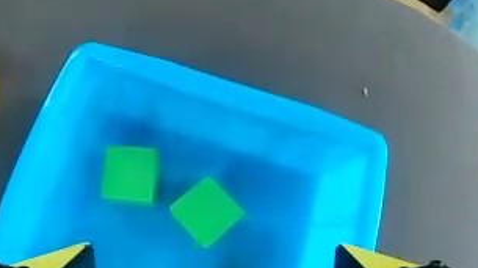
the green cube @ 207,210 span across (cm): 2.8
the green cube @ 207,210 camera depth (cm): 16.8
